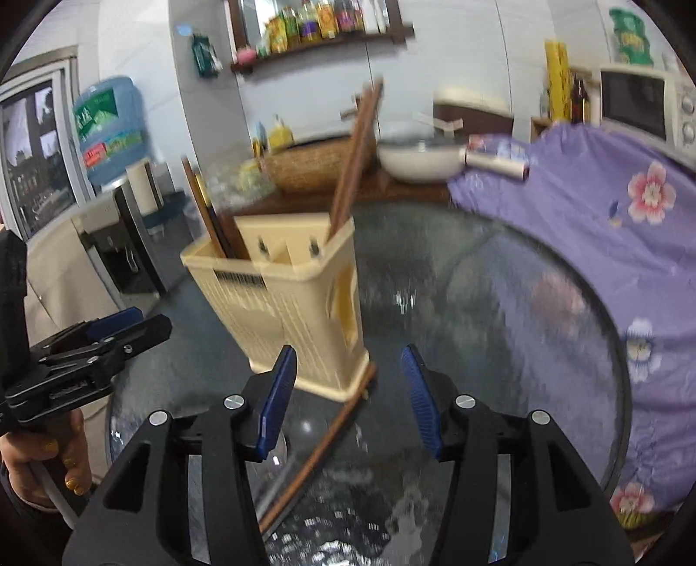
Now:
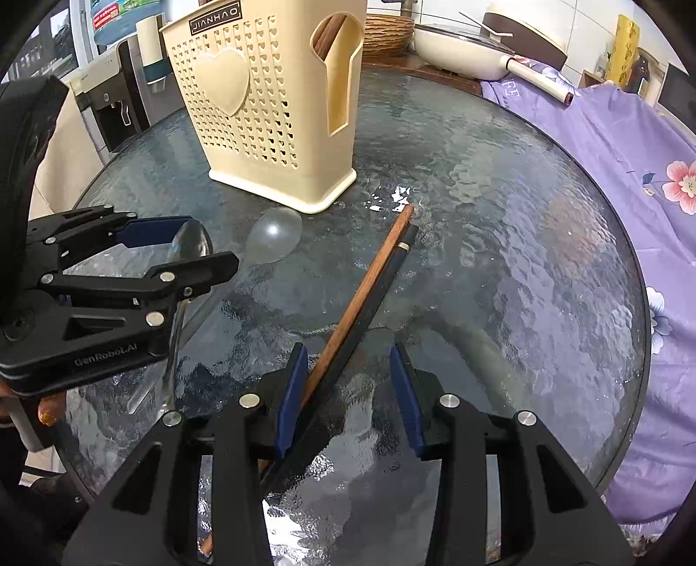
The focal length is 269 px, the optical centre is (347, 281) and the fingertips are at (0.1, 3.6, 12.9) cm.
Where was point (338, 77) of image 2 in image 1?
[342, 297]
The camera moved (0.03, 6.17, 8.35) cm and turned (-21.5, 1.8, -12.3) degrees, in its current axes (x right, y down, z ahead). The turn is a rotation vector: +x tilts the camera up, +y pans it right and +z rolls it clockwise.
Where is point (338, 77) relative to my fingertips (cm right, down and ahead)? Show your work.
Match in image 1: (342, 297)
Lens distortion: too large to triangulate
Depth ≈ 12.8 cm
Right of the camera ≈ -0.5 cm
Down from the camera ≈ -12.3 cm
Offset = (right, down, depth) - fingertips = (-0.5, -12.3, 12.8) - (0.1, 3.6, 12.9) = (-0.6, -15.9, -0.1) cm
Between the fingers? no
